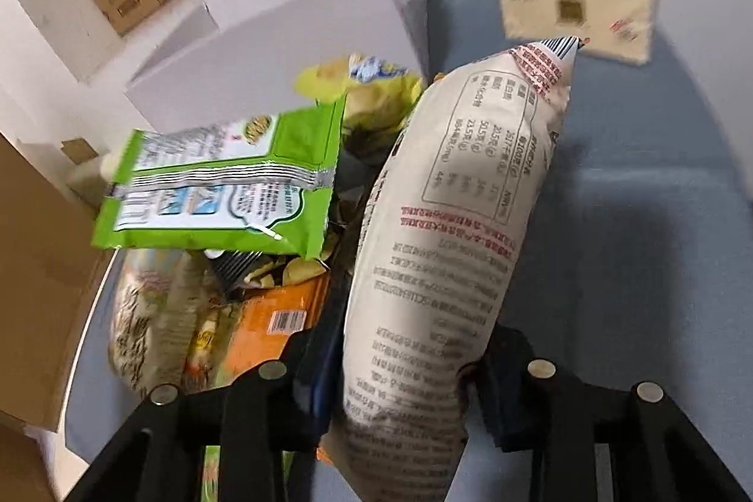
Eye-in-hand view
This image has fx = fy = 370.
<question>Would the large green packet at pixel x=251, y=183 have to shift to the right or to the left to be centred horizontally in the shot?
A: left
B: right</question>
<answer>B</answer>
<question>Which horizontal direction in the frame leads the large cream-white snack bag at pixel x=458, y=186 to the large green packet?
A: right
B: left</question>
<answer>B</answer>
<question>Compared with 0.09 meters, is the large cream-white snack bag at pixel x=458, y=186 narrower?
A: Yes
B: No</question>
<answer>A</answer>
<question>Relative to the large green packet, is the large cream-white snack bag at pixel x=458, y=186 closer to or farther from the camera?
A: closer
B: farther</question>
<answer>A</answer>
